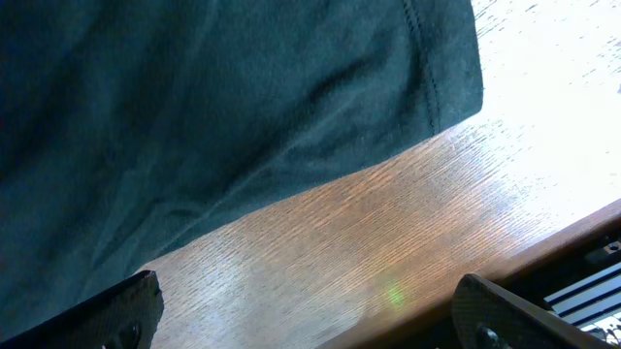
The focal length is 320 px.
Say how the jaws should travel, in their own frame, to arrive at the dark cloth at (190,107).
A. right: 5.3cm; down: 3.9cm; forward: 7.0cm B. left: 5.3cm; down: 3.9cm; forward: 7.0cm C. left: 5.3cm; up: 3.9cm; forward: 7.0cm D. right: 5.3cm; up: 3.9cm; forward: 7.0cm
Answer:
C. left: 5.3cm; up: 3.9cm; forward: 7.0cm
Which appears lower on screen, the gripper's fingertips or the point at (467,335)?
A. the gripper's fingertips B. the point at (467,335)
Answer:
B. the point at (467,335)
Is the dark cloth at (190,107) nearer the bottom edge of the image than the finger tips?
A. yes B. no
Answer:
B. no
